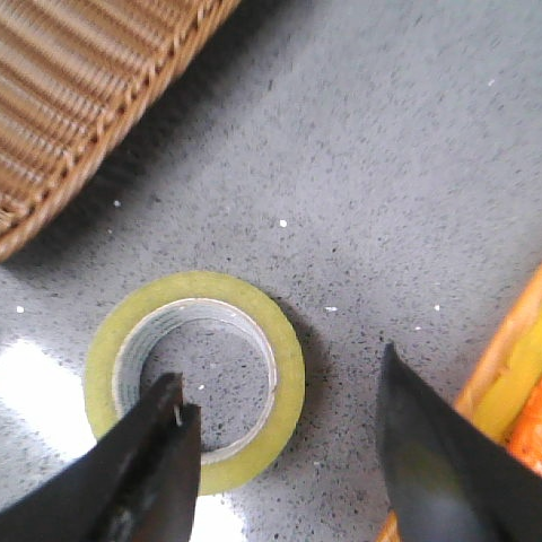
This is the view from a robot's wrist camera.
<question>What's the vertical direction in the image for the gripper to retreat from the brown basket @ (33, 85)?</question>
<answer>down</answer>
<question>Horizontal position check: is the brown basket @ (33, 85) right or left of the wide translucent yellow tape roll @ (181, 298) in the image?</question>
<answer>left</answer>
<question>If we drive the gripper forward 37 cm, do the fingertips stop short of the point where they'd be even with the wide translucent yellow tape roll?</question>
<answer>no</answer>
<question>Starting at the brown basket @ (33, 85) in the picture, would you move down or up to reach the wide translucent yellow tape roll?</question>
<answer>down</answer>
